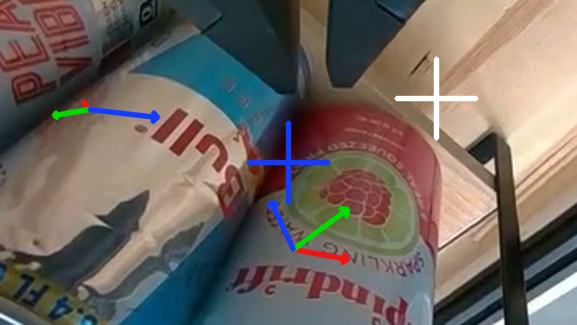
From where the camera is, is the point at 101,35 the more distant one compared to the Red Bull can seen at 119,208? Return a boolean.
True
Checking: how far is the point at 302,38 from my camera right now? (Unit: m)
0.091m
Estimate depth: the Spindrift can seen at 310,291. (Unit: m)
0.123m
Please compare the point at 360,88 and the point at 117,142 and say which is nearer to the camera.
The point at 117,142
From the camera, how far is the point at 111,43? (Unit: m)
0.152m
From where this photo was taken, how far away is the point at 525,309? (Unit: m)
0.161m
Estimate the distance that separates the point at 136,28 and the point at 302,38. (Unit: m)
0.085m
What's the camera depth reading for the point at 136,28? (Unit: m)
0.161m
